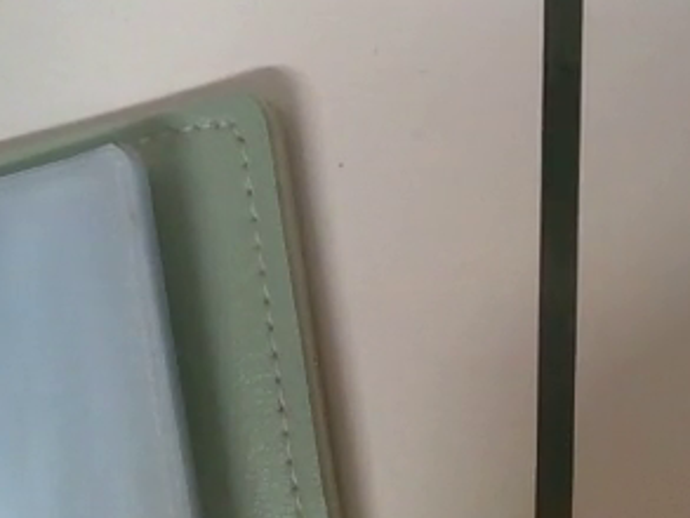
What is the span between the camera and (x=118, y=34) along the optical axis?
4.60 inches

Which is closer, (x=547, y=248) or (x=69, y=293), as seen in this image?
(x=547, y=248)

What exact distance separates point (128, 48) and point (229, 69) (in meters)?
0.014

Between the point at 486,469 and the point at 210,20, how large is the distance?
6.0cm

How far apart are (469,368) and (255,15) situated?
0.046 meters

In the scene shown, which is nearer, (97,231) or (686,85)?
(686,85)

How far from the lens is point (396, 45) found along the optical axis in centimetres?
10.1

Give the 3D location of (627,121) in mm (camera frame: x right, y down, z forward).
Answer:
(28, -13, 91)

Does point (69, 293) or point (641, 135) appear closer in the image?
point (641, 135)

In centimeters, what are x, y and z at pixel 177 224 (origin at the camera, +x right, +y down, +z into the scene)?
(-1.9, -0.4, 11.1)

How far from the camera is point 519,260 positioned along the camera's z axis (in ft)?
0.314

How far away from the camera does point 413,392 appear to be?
0.330 feet

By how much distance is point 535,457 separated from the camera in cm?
9.5

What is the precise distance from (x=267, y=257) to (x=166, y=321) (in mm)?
15

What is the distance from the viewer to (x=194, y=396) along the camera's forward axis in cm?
11.0

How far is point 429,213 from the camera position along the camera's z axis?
100 millimetres

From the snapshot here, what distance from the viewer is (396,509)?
0.332ft

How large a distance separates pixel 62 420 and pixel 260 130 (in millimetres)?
43

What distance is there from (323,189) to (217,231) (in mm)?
14

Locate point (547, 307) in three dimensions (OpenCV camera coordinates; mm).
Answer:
(21, 5, 94)

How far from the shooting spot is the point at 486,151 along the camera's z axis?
0.097 m
